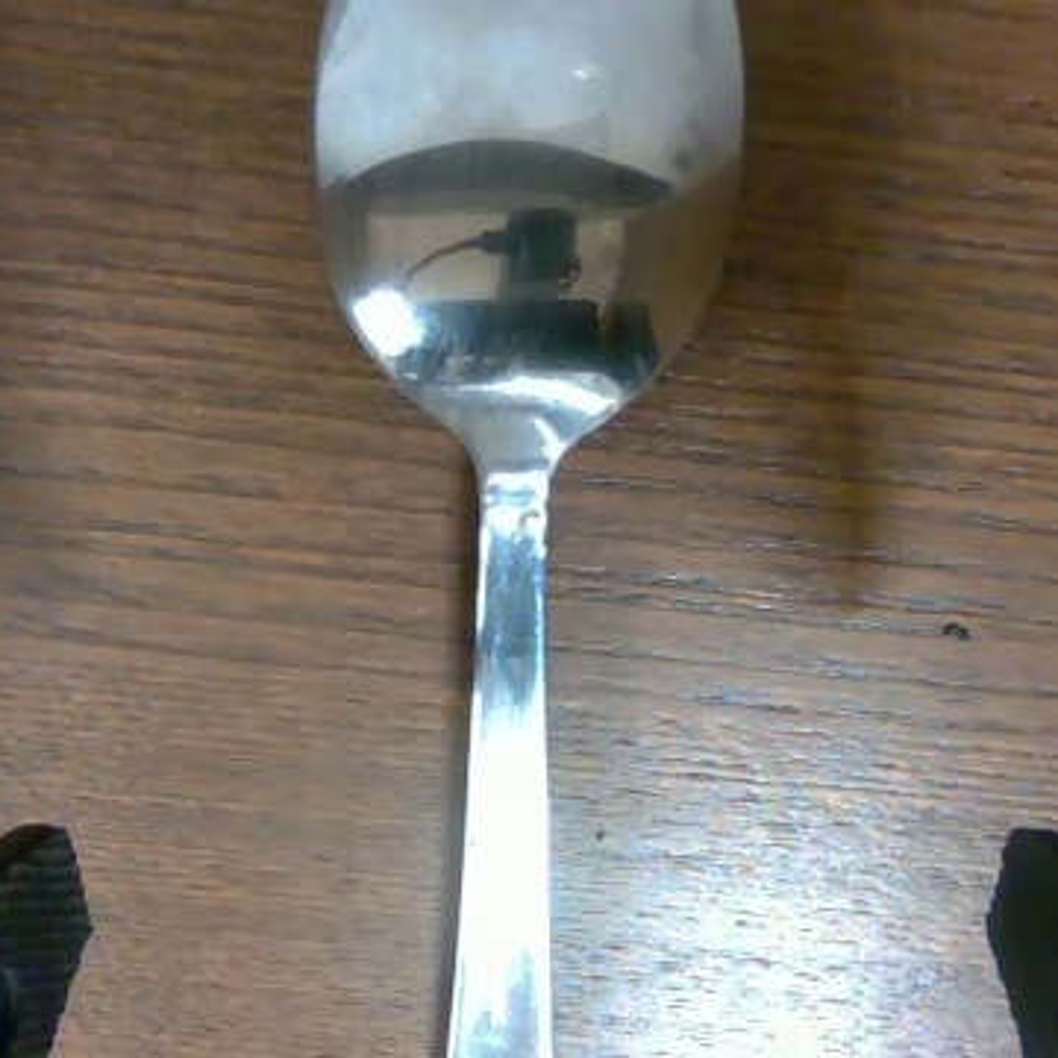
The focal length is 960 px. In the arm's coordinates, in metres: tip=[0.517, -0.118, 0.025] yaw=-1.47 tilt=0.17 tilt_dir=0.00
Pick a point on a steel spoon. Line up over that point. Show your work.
Steel spoon: pixel (512, 559)
Going straight down, the gripper lands at: (522, 744)
Offset right in the picture ≈ 0.000 m
Offset up in the picture ≈ 0.025 m
Picture right, in the arm's axes = (cos(yaw), sin(yaw)) = (cos(-1.47), sin(-1.47)) = (0.101, -0.995)
Picture up, in the arm's axes = (-sin(yaw), cos(yaw)) = (0.995, 0.101)
Move = offset right × picture right + offset up × picture up = 0.000 × (0.101, -0.995) + 0.025 × (0.995, 0.101) = (0.025, 0.003) m
Goal = tip + move = (0.517, -0.118) + (0.025, 0.003) = (0.542, -0.115) m
Length of the move = √(0.025² + 0.003²) = 0.025 m
Lined up before the move (within 0.02 m)? 0.025 ≥ 0.02, so no
